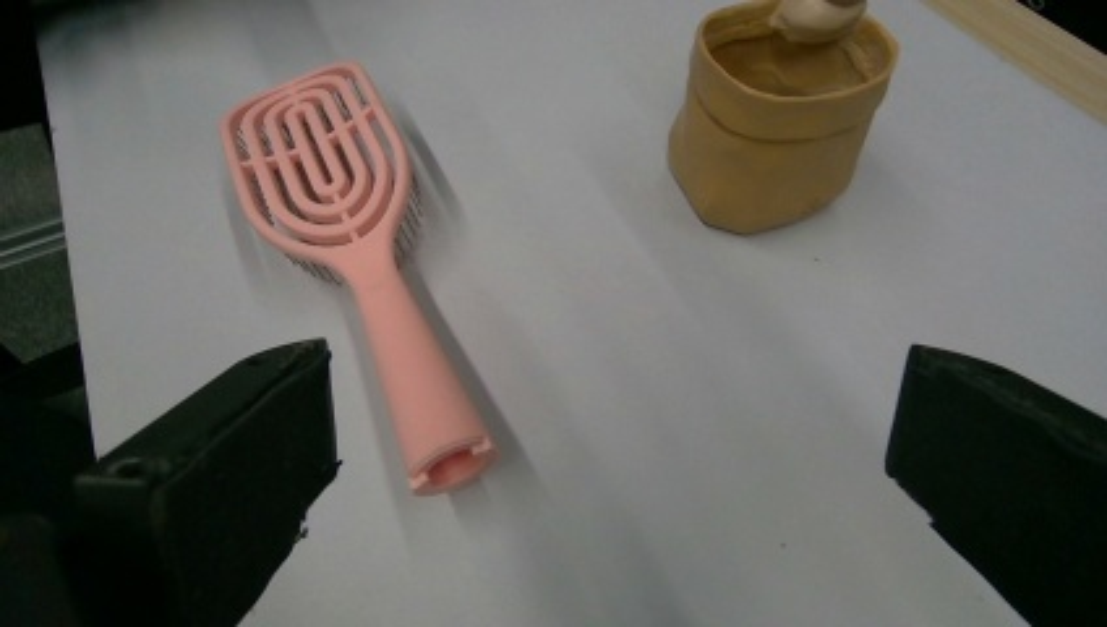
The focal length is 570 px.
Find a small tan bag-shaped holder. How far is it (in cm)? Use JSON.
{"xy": [781, 100], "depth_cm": 20.2}
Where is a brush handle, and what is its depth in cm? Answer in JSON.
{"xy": [447, 448], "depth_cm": 17.9}
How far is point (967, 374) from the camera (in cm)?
7.0
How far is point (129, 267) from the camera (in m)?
0.26
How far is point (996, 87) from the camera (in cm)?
32.0
